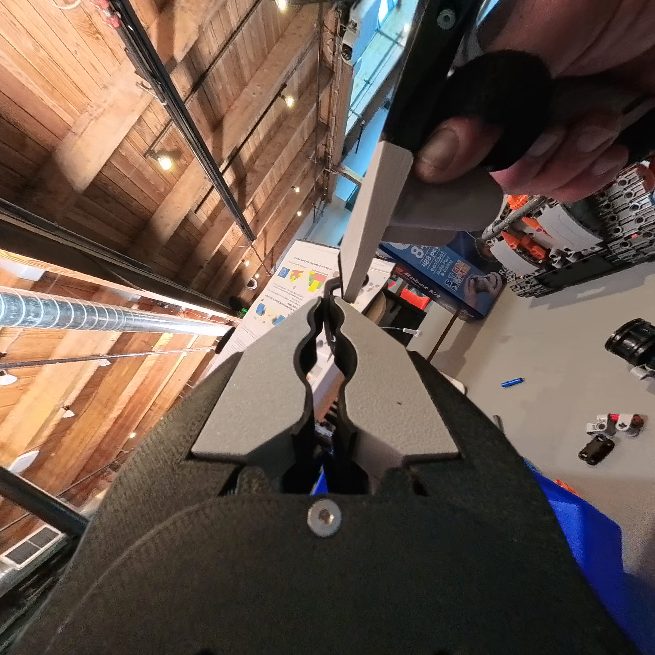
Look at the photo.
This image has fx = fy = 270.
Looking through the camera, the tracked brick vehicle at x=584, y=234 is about 25.0 cm away.
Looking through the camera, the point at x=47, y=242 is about 180.7 cm away.
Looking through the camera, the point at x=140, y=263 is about 322.0 cm away.
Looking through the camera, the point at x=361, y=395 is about 7.8 cm away.
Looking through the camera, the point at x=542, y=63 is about 9.1 cm away.
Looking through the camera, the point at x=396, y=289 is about 201.6 cm away.
